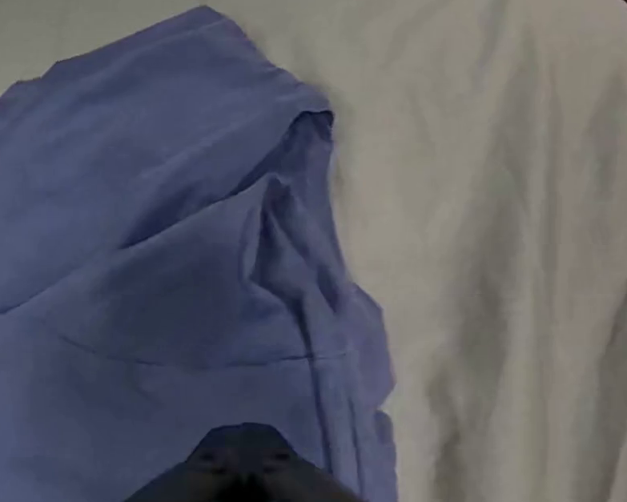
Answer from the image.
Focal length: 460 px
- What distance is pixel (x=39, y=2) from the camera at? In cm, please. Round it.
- That's 44 cm.
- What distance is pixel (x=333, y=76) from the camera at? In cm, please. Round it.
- That's 29 cm.
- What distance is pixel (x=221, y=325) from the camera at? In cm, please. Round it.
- That's 21 cm.
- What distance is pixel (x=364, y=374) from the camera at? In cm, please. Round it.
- That's 20 cm.
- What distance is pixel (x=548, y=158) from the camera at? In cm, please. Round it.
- That's 25 cm.
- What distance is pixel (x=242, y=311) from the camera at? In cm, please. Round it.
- That's 21 cm.
